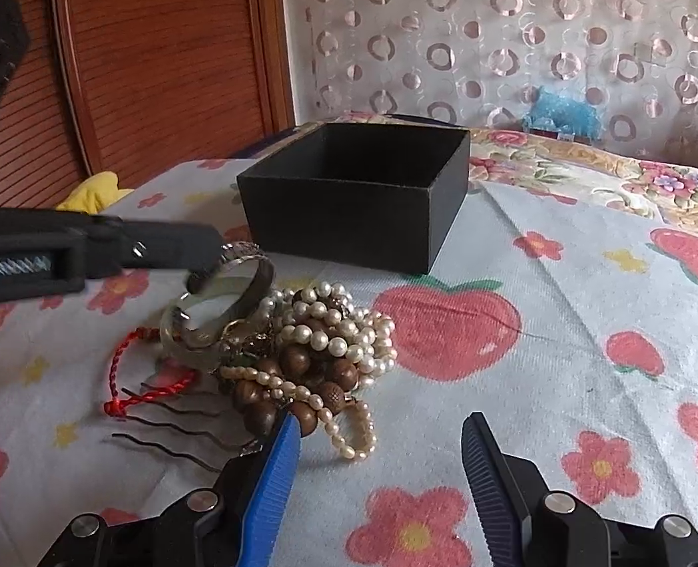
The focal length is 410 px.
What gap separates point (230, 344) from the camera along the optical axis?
195 mm

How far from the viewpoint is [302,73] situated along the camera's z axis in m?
2.179

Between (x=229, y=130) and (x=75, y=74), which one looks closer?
(x=75, y=74)

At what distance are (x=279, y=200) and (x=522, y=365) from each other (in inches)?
6.69

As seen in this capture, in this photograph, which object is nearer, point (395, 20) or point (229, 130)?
point (229, 130)

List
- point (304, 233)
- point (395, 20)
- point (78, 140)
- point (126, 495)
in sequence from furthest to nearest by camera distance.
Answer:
point (395, 20)
point (78, 140)
point (304, 233)
point (126, 495)

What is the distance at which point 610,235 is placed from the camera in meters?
0.263

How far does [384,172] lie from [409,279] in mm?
134

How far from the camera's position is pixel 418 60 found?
188.4 cm

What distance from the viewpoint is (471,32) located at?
168.1 centimetres

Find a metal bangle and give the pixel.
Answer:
(244, 279)

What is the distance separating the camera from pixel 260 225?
270mm

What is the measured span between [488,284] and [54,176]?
95.5 cm

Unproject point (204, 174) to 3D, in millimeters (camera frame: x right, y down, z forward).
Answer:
(-168, -129, 447)

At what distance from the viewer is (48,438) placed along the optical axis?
0.166 metres

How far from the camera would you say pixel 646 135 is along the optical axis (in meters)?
1.508

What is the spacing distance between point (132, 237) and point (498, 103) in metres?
2.099

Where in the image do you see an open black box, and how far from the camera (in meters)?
(355, 192), 0.224 meters

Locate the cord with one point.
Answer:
(137,365)

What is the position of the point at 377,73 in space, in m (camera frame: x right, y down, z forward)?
(0.133, -1.142, 2.015)
